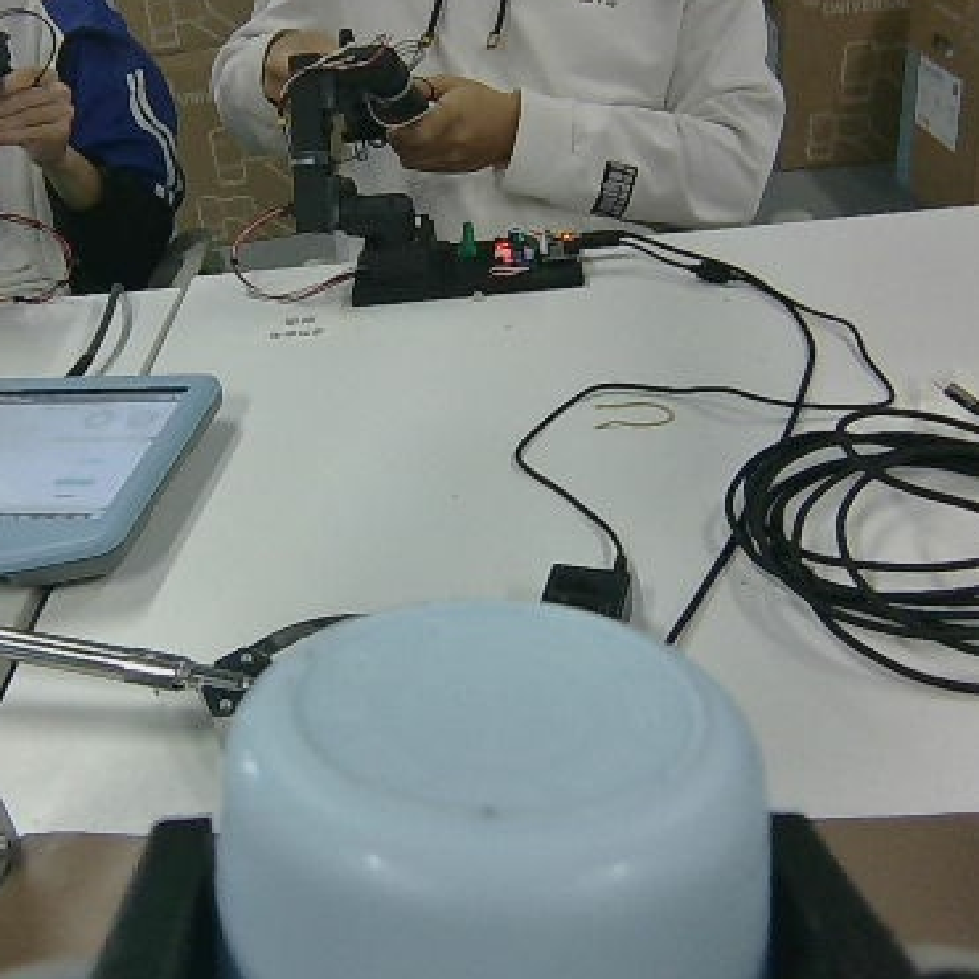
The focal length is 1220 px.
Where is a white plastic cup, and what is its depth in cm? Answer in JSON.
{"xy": [496, 840], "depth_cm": 11.2}
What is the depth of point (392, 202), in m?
1.025
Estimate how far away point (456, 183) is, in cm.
125.8
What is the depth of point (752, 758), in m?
0.130
